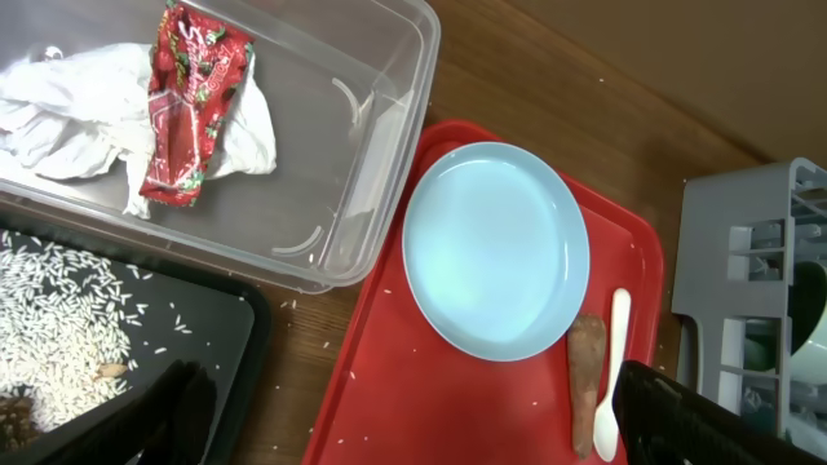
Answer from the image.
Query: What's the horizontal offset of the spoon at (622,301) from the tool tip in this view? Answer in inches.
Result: About 8.1 in to the right, I think.
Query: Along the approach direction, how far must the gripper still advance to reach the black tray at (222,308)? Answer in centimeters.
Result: Looks like 16.2 cm.
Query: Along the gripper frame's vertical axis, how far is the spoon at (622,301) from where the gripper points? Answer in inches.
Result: The up/down offset of the spoon at (622,301) from the tool axis, in the tool frame, is 6.6 in down.
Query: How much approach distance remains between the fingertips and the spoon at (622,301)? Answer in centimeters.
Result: That'd be 27.0 cm.
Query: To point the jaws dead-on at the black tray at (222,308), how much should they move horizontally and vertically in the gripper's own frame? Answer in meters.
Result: Move 0.130 m to the left and 0.098 m down.
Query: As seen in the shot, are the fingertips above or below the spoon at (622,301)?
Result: In the shot, the fingertips are below the spoon at (622,301).
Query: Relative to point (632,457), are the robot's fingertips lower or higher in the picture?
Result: In the picture, the robot's fingertips appear higher than point (632,457).
